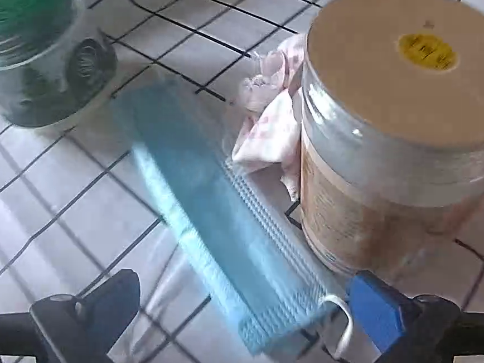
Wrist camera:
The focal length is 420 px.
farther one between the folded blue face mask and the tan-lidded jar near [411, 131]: the folded blue face mask
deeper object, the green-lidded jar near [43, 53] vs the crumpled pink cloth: the green-lidded jar
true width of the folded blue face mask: 4.8 cm
